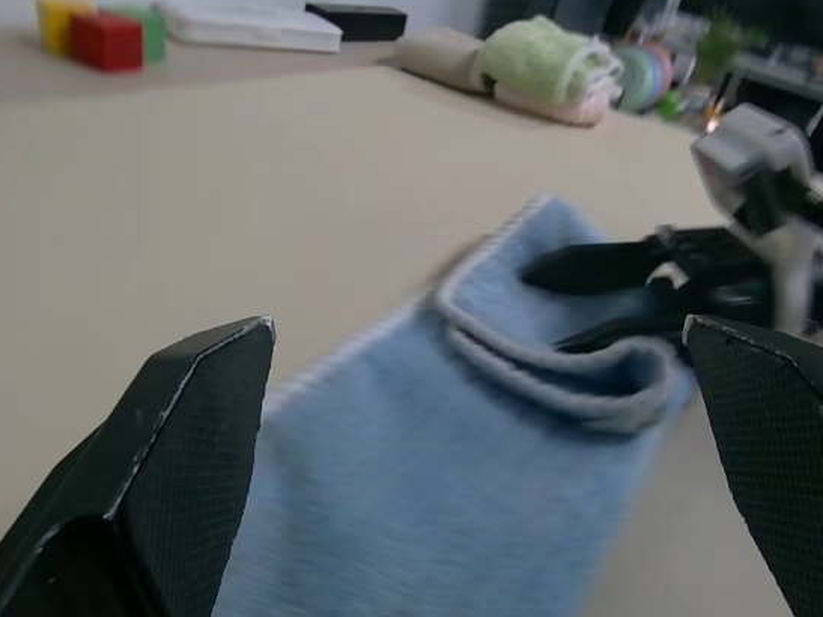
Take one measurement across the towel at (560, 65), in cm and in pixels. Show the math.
True size ≈ 14.0 cm
Opposite edges: (489, 38), (606, 83)
Size in the image = √((606 − 489)² + (83 − 38)²) = 125 px
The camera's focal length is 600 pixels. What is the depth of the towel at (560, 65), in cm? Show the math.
Distance from the camera = focal length × true size ÷ size in the image = 600 × 14.0 ÷ 125 = 67.2 cm
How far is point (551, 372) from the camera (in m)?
0.235
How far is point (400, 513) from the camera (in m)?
0.175
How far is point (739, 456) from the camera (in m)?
0.085
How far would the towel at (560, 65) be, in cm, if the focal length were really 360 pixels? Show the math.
Distance from the camera = focal length × true size ÷ size in the image = 360 × 14.0 ÷ 125 = 40.3 cm
